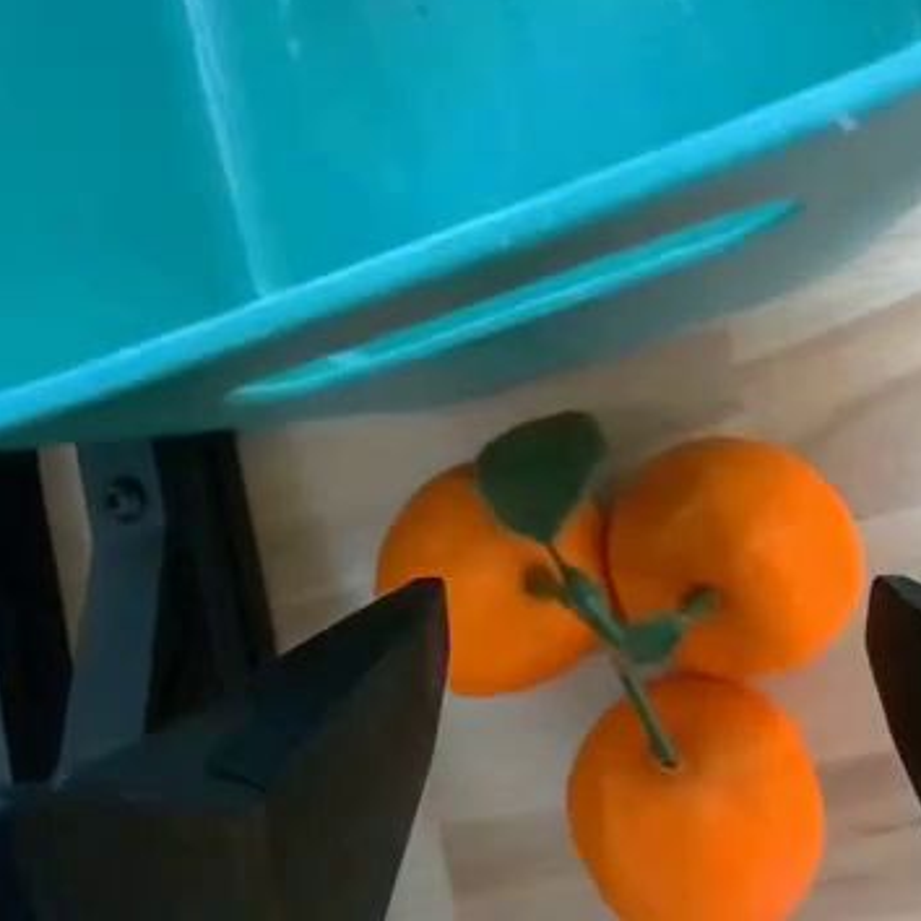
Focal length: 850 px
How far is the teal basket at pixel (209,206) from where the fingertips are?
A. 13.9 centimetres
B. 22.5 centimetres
A.
